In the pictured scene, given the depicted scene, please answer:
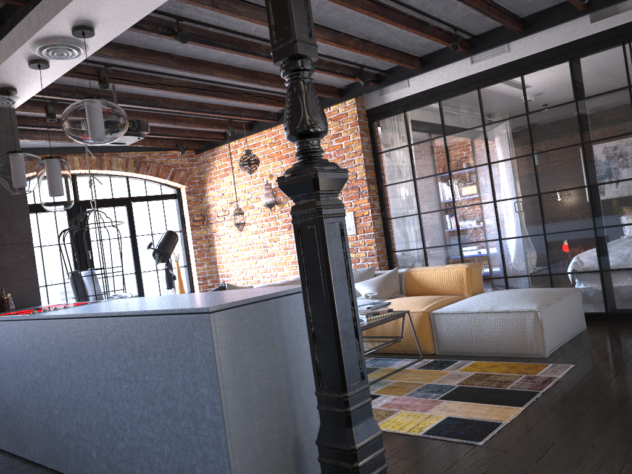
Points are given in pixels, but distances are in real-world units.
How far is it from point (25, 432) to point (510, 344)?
3.21 m

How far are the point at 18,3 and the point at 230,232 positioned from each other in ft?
15.6

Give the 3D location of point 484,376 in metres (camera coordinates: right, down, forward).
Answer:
(1.10, 0.88, 3.57)

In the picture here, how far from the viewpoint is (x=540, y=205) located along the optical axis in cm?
505

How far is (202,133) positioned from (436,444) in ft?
18.5

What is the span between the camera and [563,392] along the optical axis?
3.06 metres

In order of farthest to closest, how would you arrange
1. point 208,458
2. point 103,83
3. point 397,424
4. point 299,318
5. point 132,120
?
point 132,120 → point 103,83 → point 397,424 → point 299,318 → point 208,458

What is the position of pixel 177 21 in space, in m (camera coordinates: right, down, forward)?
(-0.97, -1.53, 3.82)

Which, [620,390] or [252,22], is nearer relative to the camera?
[620,390]

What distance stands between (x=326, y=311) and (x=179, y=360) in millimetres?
598

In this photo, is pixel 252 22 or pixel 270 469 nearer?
pixel 270 469

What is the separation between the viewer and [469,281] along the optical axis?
5.00 meters

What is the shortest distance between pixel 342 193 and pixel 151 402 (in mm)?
4382

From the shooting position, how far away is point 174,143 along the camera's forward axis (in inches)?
296

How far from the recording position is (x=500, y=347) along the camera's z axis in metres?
4.04

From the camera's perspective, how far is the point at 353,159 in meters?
6.18

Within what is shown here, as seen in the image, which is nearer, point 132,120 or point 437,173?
point 132,120

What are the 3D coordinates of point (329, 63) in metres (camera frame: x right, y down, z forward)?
(0.13, -1.68, 5.21)

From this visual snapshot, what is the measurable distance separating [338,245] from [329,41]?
290 cm

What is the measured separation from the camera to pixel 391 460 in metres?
2.46

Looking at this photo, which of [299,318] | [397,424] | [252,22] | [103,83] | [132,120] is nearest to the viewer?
[299,318]

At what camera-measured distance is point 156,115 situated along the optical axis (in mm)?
6125

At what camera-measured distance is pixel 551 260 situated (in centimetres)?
504
